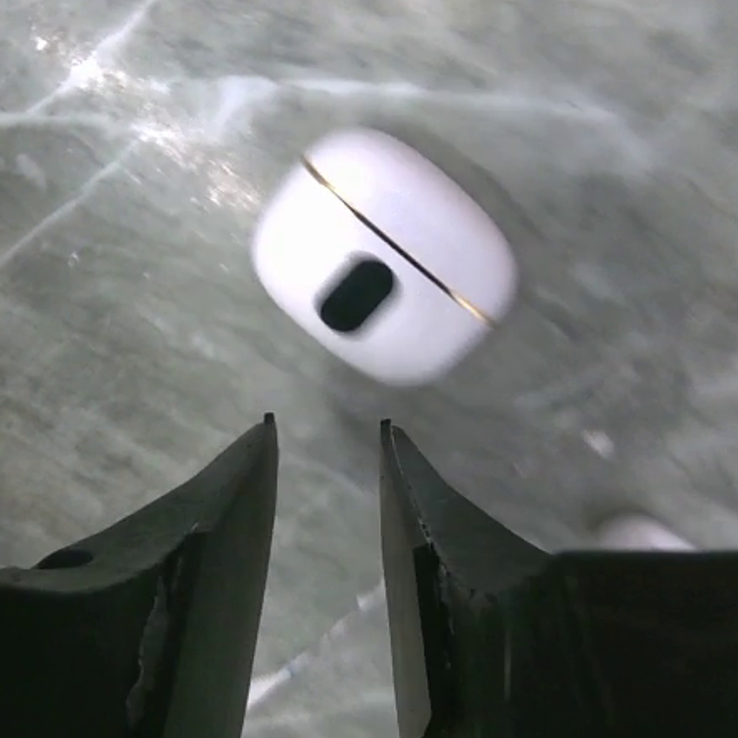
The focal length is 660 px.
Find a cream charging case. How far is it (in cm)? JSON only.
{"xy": [376, 252], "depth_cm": 13.2}
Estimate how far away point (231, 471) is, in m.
0.111
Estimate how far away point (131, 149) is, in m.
0.155
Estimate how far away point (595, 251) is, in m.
0.149
